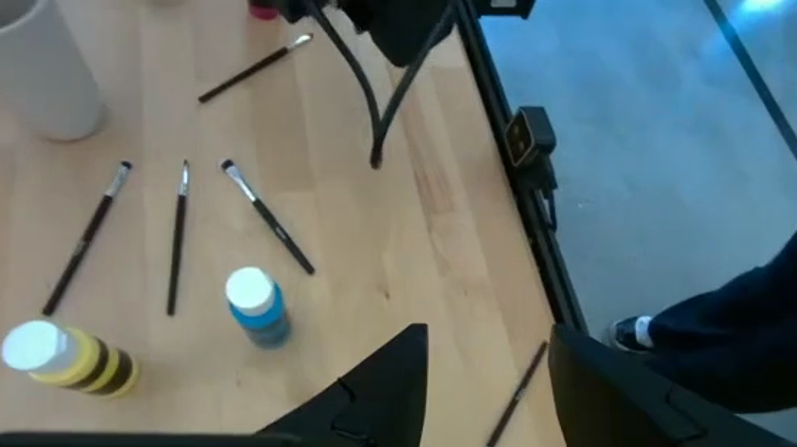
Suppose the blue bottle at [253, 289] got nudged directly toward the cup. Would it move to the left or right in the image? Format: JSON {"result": "left"}
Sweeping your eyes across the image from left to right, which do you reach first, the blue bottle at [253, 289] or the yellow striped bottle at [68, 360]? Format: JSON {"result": "the yellow striped bottle"}
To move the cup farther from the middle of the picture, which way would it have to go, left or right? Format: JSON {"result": "left"}
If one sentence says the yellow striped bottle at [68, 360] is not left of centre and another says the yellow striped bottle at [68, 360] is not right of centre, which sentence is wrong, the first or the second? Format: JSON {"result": "the first"}
